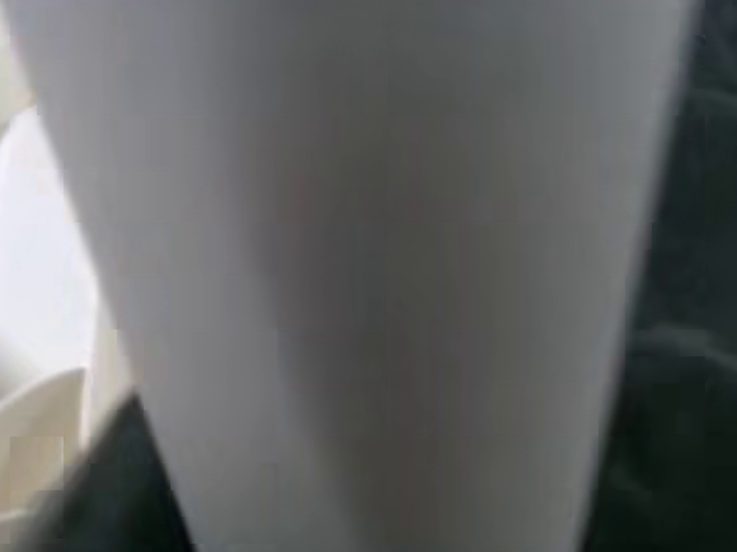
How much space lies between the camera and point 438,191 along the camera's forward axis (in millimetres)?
49

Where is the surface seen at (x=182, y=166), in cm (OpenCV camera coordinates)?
(-1.4, -0.8, 5.1)

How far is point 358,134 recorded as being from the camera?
48mm

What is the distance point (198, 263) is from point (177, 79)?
0.047ft

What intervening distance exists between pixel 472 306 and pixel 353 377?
1.1 cm

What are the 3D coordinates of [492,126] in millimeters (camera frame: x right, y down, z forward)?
(9, -11, 49)

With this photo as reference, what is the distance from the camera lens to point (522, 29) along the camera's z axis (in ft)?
0.158

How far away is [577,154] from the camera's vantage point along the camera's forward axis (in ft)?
0.191

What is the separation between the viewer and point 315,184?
0.163ft

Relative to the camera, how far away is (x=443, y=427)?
2.23 inches

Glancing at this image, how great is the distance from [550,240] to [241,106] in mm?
28

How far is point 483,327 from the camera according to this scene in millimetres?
54

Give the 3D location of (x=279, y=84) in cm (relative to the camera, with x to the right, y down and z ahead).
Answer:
(-0.6, -1.3, 4.8)

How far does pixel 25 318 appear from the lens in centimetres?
25.6

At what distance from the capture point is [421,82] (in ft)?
0.152

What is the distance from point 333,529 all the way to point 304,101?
0.037 metres

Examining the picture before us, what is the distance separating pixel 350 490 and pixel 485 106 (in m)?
0.034
